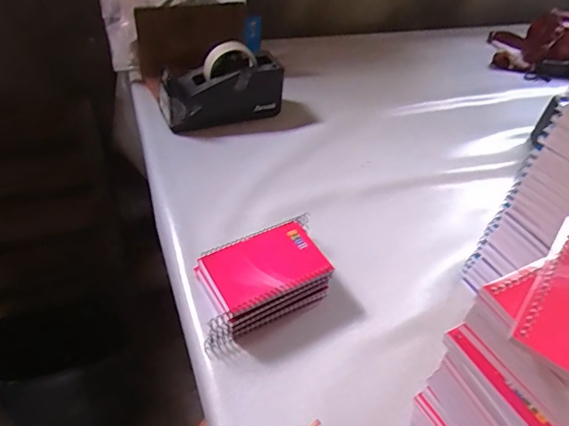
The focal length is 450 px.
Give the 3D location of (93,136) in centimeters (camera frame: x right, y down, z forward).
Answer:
(-44.4, -17.7, 103.9)

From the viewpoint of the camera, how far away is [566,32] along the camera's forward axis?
3.178ft

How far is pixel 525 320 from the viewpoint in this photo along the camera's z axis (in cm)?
25.8

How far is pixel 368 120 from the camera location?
80.2cm

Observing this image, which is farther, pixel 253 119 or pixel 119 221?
pixel 119 221

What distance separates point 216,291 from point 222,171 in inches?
9.72

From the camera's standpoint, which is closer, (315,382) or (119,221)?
(315,382)

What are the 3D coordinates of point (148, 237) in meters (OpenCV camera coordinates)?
(-0.383, 0.068, 1.255)

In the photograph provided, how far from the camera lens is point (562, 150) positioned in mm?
405

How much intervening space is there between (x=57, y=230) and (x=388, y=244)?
0.879 metres

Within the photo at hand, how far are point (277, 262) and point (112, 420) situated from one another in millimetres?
803

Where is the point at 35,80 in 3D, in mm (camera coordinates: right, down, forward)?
(-484, -257, 868)

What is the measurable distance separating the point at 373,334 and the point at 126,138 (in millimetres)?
785

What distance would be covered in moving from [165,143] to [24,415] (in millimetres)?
775

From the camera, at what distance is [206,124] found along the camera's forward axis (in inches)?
29.00

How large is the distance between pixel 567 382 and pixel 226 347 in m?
0.320

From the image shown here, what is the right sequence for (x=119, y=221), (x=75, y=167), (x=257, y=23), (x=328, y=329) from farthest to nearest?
1. (x=119, y=221)
2. (x=75, y=167)
3. (x=257, y=23)
4. (x=328, y=329)

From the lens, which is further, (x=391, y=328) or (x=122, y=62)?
(x=122, y=62)

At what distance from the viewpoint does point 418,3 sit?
1.172 metres

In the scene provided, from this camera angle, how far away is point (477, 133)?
86.6cm

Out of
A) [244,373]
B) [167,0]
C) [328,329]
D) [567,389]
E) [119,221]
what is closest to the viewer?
[567,389]

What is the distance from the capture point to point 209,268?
494 mm

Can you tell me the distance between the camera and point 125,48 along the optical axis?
0.754m
